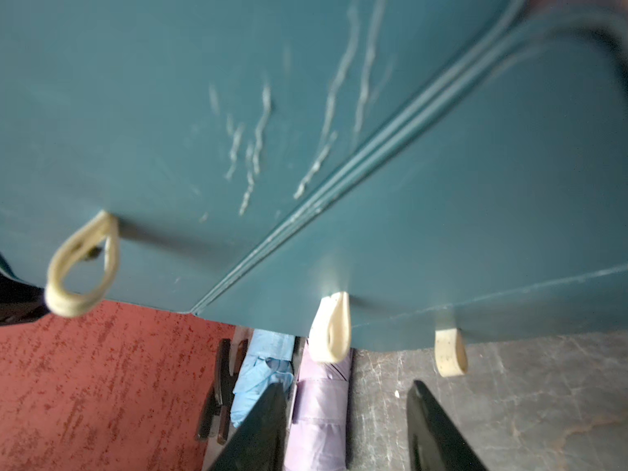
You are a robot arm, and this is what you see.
If I'm looking through this camera, how far away is the lilac umbrella seen at 315,462? Roughly is fine.
Answer:
8 in
lateral/vertical alignment correction for the lilac umbrella seen at 315,462
Roughly is fine.
Answer:
1 in left and 6 in down
